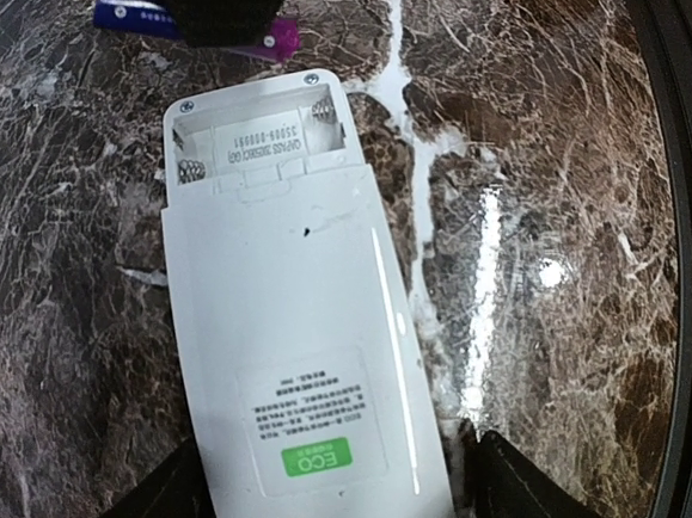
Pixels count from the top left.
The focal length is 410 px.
Suppose a fan blew on the dark blue battery at [124, 7] from the side that faces the centre of the picture. Which way would it get pushed, right or left? -> left
Coming at the dark blue battery at [124, 7] from the side opposite the gripper: is that from the right or left in the image? -> left
